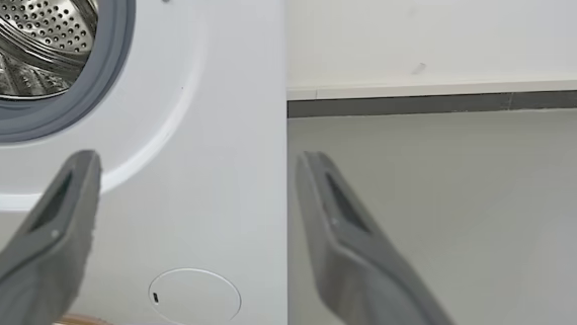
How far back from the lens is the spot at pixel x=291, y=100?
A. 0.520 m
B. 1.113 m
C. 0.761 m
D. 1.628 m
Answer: B
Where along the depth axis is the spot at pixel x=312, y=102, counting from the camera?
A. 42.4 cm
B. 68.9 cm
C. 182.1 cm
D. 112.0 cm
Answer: D
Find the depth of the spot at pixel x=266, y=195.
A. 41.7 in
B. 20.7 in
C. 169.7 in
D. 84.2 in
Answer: B
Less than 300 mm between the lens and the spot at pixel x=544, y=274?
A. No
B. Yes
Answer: A
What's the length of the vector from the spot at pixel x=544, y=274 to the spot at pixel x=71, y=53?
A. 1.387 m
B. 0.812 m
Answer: B
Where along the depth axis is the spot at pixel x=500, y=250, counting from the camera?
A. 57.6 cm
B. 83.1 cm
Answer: B
